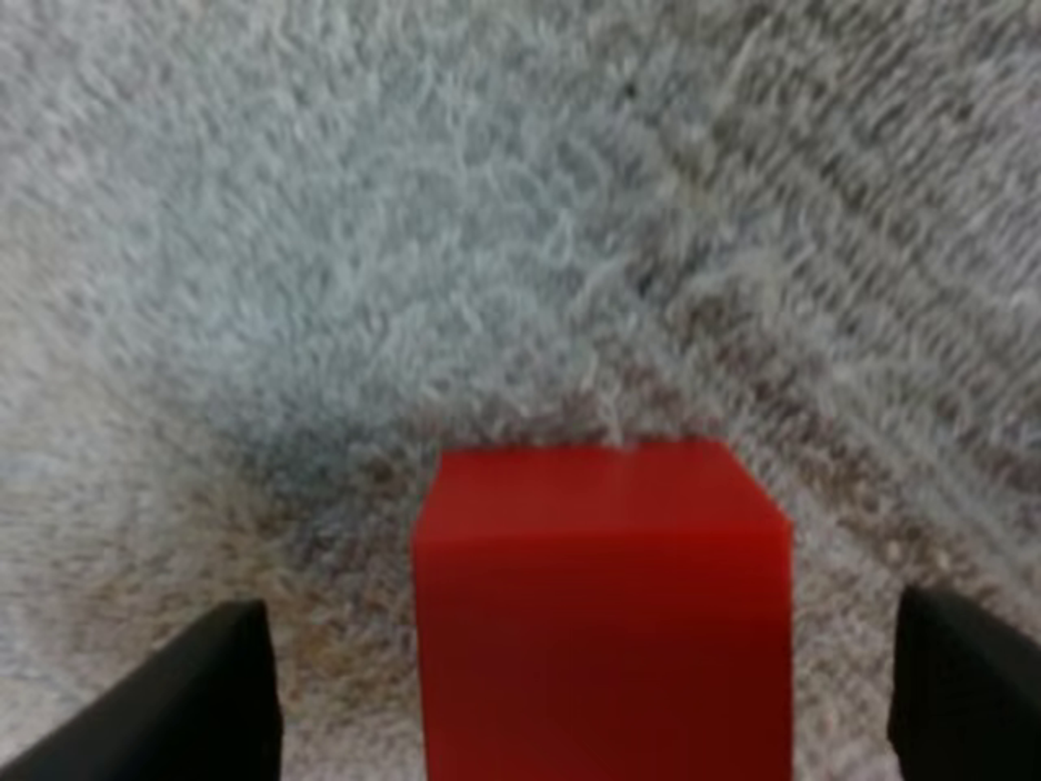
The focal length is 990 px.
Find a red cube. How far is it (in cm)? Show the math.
Pixel: (605, 589)
Edges: (417, 610), (789, 610)
Span in the image = 789 - 417 = 372 px
True span ≈ 3.9 cm
Distance from the camera = focal length × true span / span in the image = 990 × 3.9 / 372 = 10.4 cm
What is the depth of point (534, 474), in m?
0.124
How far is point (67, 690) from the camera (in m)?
0.144
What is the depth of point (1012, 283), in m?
0.130
